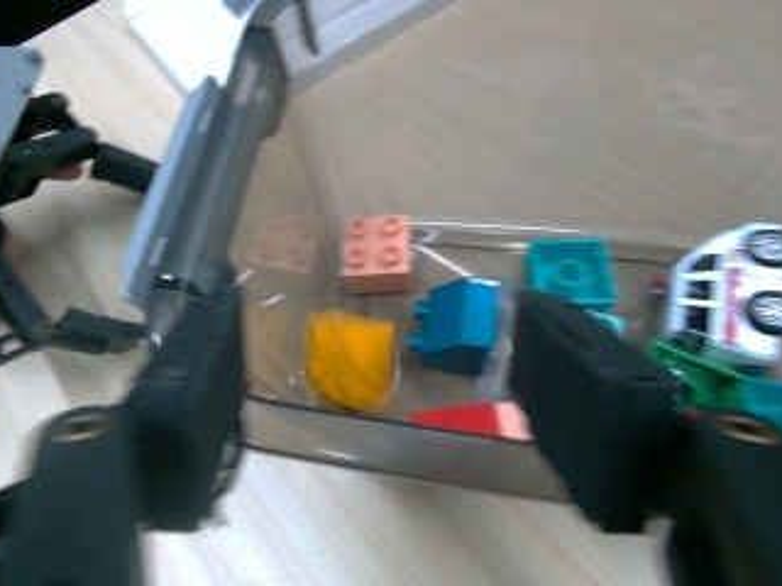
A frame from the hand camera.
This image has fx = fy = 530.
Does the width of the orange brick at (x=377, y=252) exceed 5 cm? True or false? false
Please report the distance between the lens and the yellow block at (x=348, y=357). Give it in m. 0.218 m
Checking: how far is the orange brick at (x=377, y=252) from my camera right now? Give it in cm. 25.0 cm
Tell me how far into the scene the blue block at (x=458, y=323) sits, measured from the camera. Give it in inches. 8.5 in
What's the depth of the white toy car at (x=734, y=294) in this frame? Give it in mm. 199 mm
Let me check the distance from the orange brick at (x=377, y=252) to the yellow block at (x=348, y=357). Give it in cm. 5.7 cm
